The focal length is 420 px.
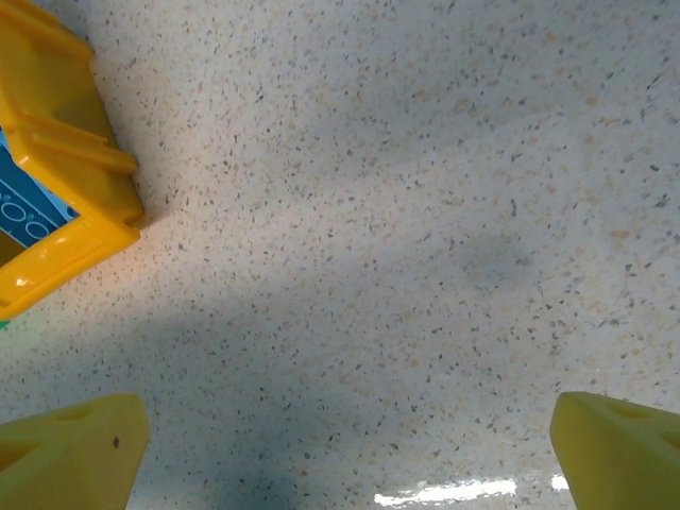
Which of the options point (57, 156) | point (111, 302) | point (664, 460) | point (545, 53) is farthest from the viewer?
point (111, 302)

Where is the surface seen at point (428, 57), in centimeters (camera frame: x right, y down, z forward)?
(4.4, -10.2, 20.9)

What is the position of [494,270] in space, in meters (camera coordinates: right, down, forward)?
(0.073, 0.005, 0.198)

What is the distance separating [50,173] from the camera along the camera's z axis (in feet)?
0.665

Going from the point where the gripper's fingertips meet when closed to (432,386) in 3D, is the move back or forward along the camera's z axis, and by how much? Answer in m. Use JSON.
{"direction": "forward", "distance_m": 0.114}

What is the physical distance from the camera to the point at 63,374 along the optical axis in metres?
0.290

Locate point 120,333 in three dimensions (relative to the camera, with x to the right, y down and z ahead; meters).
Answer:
(-0.146, 0.049, 0.273)

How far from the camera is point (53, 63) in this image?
252 mm

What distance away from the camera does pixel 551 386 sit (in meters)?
0.189

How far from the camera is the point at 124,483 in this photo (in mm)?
86

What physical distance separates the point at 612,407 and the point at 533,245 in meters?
0.123

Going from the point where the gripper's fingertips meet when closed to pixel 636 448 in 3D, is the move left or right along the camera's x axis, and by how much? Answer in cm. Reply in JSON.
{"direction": "right", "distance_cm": 4.7}

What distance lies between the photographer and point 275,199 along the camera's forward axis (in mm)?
236

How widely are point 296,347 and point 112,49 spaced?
236mm

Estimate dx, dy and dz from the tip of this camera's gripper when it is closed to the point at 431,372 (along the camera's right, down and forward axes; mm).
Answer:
(44, 22, 114)

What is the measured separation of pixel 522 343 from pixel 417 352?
0.163 feet

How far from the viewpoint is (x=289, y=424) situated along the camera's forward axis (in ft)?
0.762

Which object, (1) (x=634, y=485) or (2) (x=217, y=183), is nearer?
(1) (x=634, y=485)

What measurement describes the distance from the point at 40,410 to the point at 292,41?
1.005 feet

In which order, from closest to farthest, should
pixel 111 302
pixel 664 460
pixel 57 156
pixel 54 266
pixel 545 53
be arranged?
pixel 664 460, pixel 545 53, pixel 57 156, pixel 54 266, pixel 111 302

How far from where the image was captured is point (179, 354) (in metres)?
0.258

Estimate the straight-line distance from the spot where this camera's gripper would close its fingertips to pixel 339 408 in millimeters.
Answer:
137

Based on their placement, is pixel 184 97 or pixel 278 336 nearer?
pixel 278 336

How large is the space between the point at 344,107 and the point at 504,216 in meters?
0.101

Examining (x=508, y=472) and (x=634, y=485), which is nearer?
(x=634, y=485)

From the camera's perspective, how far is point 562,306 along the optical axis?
18.8cm
